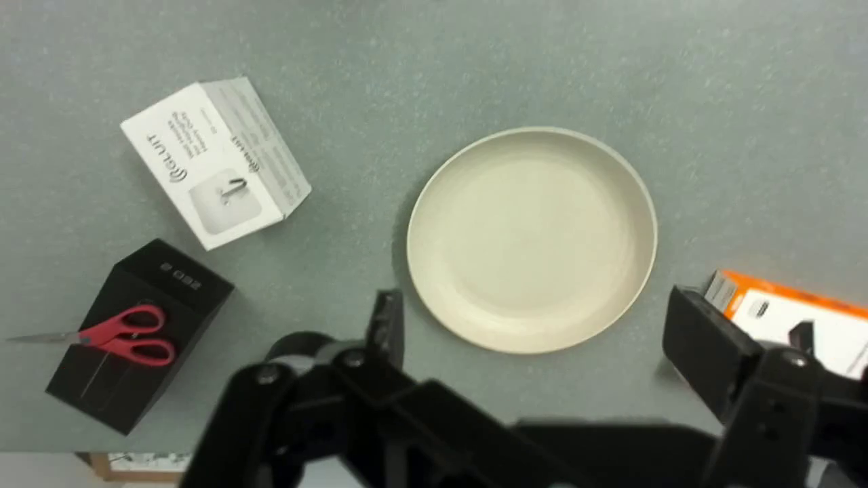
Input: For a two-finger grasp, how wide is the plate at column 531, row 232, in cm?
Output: Probably around 25.8 centimetres.
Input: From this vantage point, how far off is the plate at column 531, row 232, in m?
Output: The plate at column 531, row 232 sits about 0.536 metres away.
